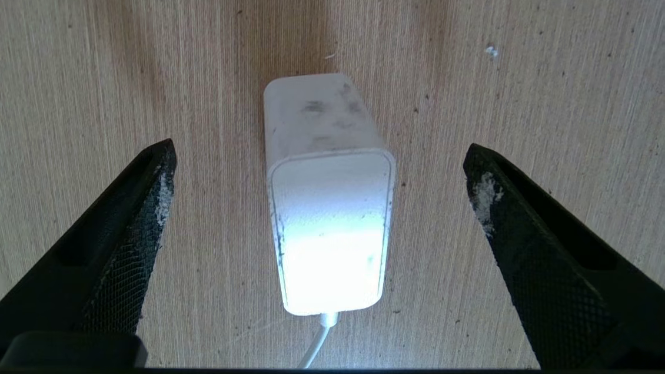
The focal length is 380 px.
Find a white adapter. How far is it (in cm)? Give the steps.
Position in the image: (326, 188)
Endpoints: (269, 205), (393, 196)
Span in pixels = √((393 - 269)² + (205 - 196)²) = 124 px
True span ≈ 2.8 cm
Distance = focal length · true span / span in pixels = 380 · 2.8 / 124 = 8.6 cm
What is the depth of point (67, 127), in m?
0.131
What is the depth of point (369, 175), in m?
0.085
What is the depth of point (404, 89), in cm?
13.3
